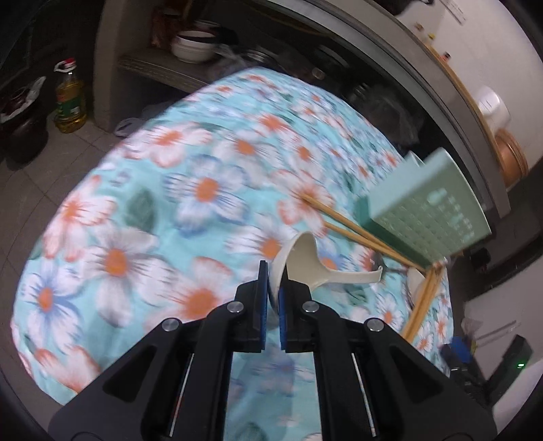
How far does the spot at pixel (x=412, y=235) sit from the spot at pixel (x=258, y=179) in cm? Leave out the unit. 21.0
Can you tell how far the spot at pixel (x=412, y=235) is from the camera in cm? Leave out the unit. 22.9
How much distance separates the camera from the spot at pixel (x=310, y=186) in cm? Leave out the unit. 20.3
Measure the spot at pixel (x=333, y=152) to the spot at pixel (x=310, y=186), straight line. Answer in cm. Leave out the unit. 9.8
